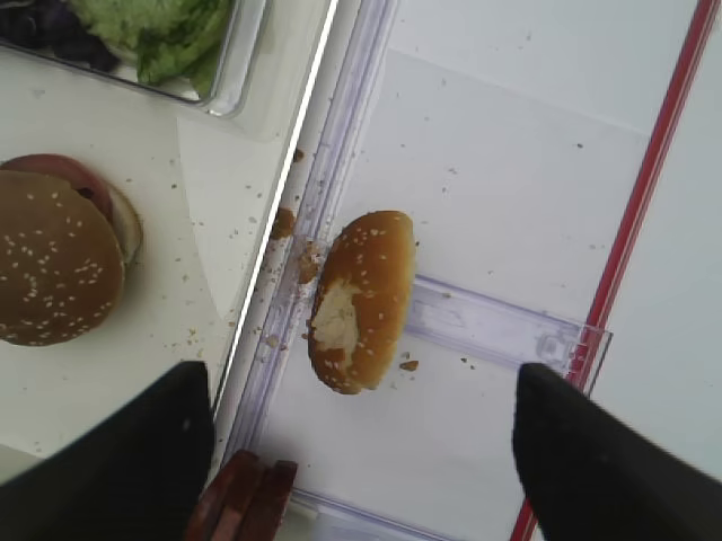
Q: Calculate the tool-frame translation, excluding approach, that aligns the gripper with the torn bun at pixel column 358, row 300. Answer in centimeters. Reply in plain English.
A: Aligning the claw with the torn bun at pixel column 358, row 300 in the gripper's own frame takes 0.2 centimeters to the left and 2.8 centimeters down.
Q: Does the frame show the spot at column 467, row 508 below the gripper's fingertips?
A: Yes.
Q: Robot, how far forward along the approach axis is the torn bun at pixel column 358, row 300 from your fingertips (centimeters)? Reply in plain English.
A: Only counting the approach direction, the torn bun at pixel column 358, row 300 is forward of the fingertip plane by 10.8 centimeters.
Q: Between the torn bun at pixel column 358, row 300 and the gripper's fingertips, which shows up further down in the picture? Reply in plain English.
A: In the picture, the gripper's fingertips appear further down.
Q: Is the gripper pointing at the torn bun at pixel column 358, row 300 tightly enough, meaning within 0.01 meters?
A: No
